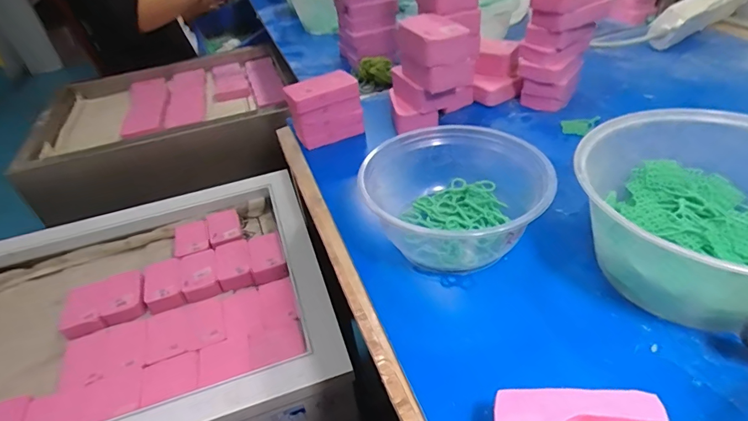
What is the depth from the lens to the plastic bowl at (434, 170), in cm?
33.9
